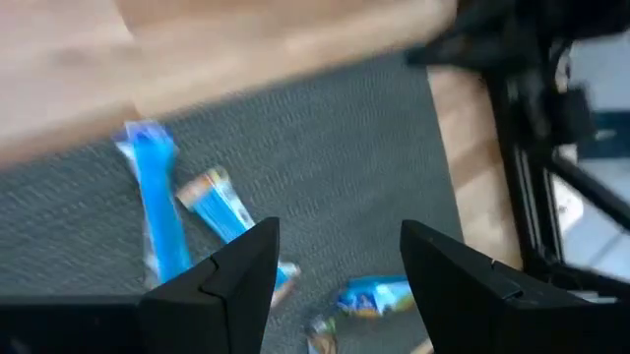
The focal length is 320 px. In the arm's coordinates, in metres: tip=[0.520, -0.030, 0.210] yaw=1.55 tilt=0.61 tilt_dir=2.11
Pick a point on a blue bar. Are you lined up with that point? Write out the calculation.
Blue bar: at (157, 206)
Spot straight below the gripper: (218, 195)
Error right in the image ≈ -0.049 m
Error up in the image ≈ -0.005 m
Image right, in the arm's axes = (cos(yaw), sin(yaw)) = (cos(1.55), sin(1.55)) = (0.021, 1.000)
Image up, in the arm's axes = (-sin(yaw), cos(yaw)) = (-1.000, 0.021)
Move = error right × image right + error up × image up = -0.049 × (0.021, 1.000) + (-0.005) × (-1.000, 0.021) = (0.004, -0.049) m
Target = tip + move = (0.520, -0.030) + (0.004, -0.049) = (0.524, -0.079) m
Length of the move = √(0.004² + (-0.049)²) = 0.049 m
Lined up (within 0.02 m)? 0.049 ≥ 0.02, so no
